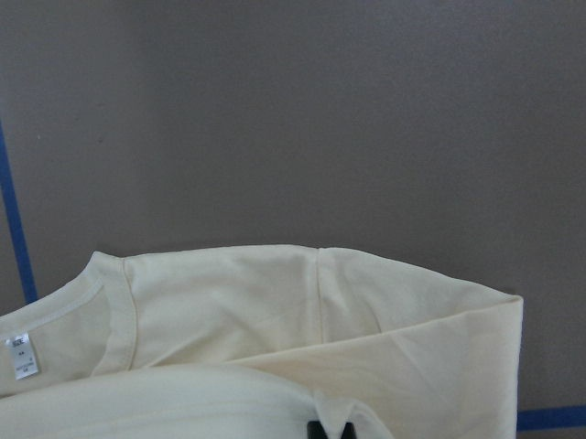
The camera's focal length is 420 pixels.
### From the camera, how far is point (108,89)?
[a] 92 mm
[b] 56 mm
[c] 152 mm
[d] 251 mm
d

### From the camera, how far is point (55,273)?
[a] 264 mm
[b] 699 mm
[c] 429 mm
a

### From the camera, how far is point (15,273)?
[a] 191 mm
[b] 271 mm
b

### From the camera, how far is point (555,123)?
[a] 132 mm
[b] 194 mm
b

### From the camera, how far is point (277,95)?
[a] 470 mm
[b] 108 mm
[c] 226 mm
c

